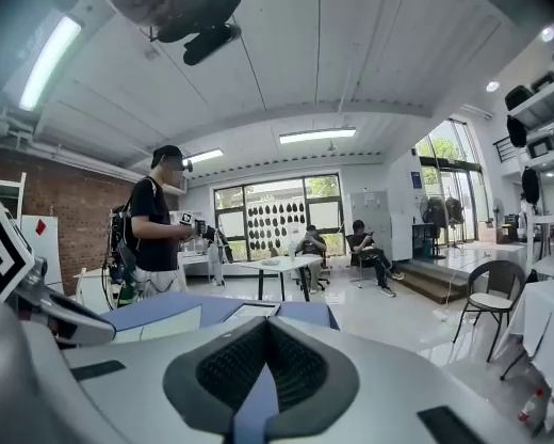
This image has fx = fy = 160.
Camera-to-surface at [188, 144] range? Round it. 2.5 m.
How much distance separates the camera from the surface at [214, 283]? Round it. 3.6 m.
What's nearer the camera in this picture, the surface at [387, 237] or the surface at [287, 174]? The surface at [387, 237].
